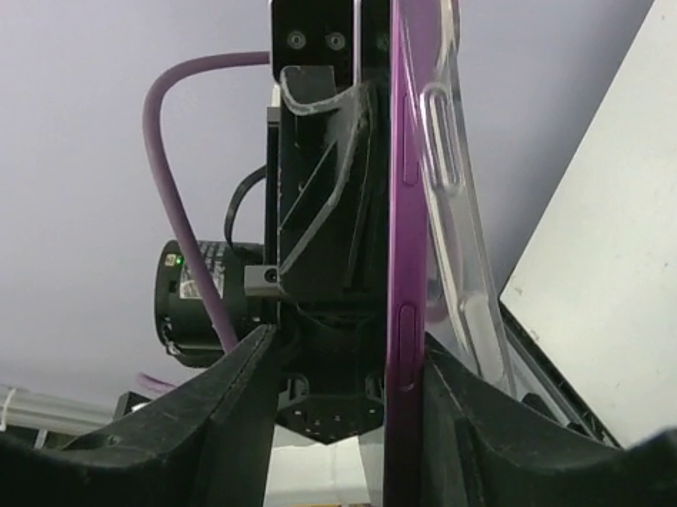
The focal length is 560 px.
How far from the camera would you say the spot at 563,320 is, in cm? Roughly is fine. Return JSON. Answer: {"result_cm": 57}
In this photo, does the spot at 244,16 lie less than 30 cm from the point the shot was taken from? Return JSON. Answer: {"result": false}
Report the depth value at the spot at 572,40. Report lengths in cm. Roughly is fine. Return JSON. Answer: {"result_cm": 64}
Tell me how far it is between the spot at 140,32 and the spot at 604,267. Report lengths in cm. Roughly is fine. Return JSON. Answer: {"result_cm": 50}
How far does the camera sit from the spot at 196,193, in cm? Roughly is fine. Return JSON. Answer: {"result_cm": 63}
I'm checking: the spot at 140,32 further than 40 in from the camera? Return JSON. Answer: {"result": false}
